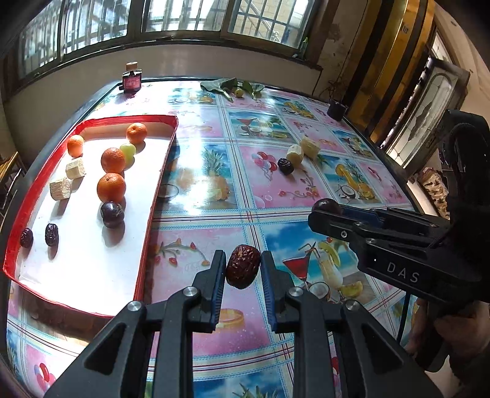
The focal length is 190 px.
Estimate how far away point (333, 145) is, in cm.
39.4
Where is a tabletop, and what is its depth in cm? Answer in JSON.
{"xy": [214, 129], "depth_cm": 32.2}
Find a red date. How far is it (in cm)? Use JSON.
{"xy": [243, 266], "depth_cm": 11.3}
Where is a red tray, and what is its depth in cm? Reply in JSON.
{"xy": [92, 121], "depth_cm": 23.8}
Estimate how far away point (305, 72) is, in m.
1.124
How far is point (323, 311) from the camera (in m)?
0.067
